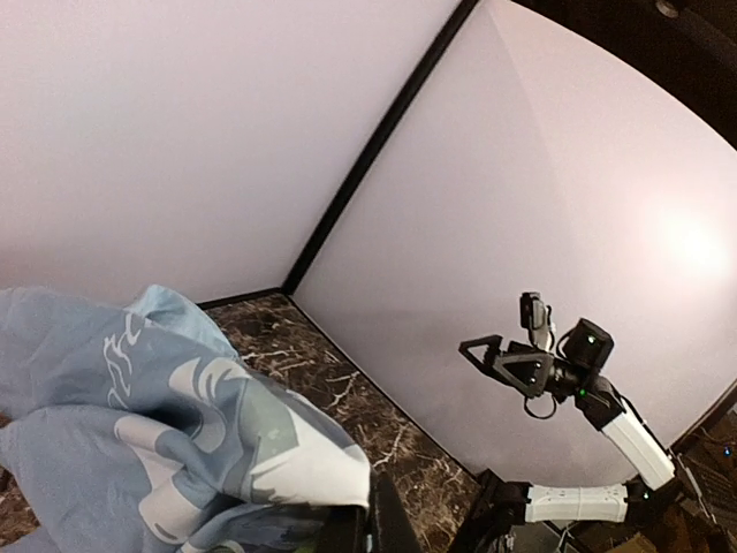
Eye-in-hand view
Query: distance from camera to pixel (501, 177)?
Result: Around 806 mm.
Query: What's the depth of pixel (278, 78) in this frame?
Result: Around 596 mm.
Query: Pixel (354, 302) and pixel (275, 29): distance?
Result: Around 687 mm.
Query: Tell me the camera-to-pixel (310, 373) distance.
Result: Around 841 mm.
